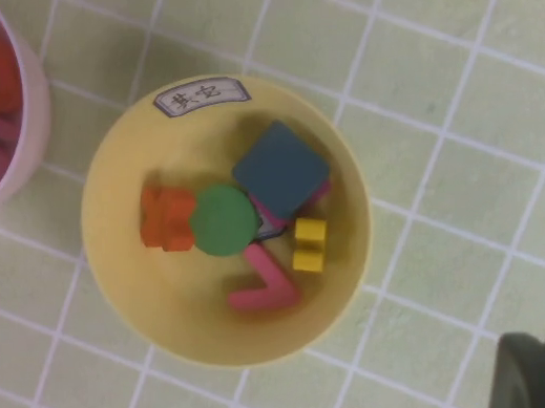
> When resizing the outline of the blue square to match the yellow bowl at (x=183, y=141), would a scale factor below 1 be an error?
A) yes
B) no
A) yes
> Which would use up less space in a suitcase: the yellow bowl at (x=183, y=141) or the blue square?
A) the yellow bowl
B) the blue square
B) the blue square
